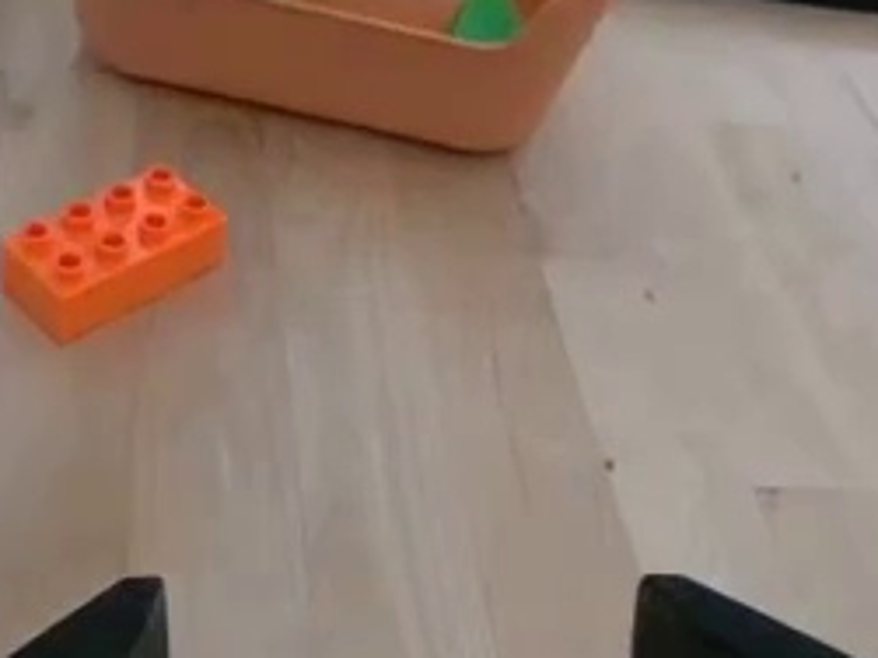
Input: Width of the orange block at pixel <124, 246> greater than 0.7 inches? True or false?
Output: true
